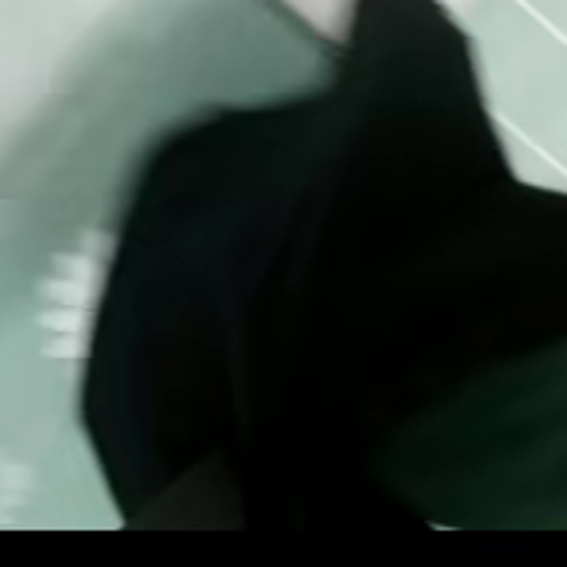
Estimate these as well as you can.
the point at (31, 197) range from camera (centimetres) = 47
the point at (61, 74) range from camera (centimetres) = 46
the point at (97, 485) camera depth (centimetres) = 50
